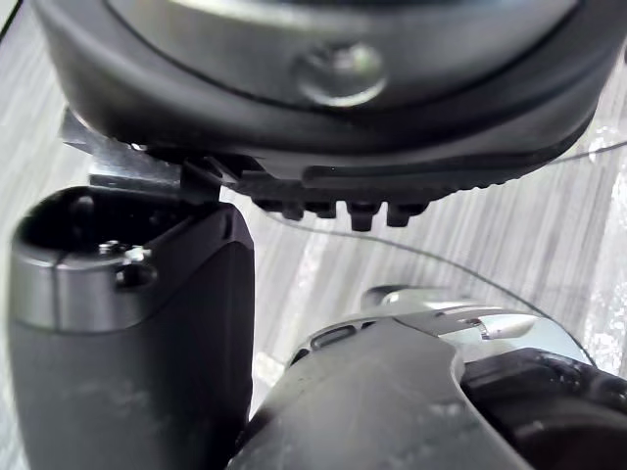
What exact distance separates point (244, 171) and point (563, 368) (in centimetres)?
9.6

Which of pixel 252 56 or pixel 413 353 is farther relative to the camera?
pixel 413 353

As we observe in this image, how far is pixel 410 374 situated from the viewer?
91mm

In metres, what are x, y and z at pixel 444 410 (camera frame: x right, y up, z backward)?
(0.033, -0.046, -0.079)

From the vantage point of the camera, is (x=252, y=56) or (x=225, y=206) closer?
(x=252, y=56)

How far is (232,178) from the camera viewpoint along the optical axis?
0.239 ft

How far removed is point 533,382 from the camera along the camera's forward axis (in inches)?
2.87

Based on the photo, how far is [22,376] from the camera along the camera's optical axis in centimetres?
4.5

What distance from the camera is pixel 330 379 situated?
88 millimetres

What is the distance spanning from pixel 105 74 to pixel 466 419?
4.15 inches

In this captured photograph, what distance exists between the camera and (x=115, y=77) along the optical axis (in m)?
0.045

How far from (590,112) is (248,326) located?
0.286 ft

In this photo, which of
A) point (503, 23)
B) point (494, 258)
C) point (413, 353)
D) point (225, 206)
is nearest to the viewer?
point (503, 23)

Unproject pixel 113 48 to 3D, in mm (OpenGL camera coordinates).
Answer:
(-30, 28, -42)

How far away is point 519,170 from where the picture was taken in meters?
0.066

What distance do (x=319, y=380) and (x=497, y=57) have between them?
3.41 inches

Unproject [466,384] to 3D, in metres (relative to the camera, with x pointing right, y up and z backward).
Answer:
(0.043, -0.042, -0.086)

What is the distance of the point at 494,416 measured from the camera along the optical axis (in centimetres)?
7.1

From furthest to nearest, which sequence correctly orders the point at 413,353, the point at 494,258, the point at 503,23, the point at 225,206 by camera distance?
the point at 494,258 > the point at 413,353 > the point at 225,206 > the point at 503,23

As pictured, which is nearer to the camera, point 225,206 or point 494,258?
point 225,206

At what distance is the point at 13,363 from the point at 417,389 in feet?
0.297

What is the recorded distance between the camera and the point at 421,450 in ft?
0.232
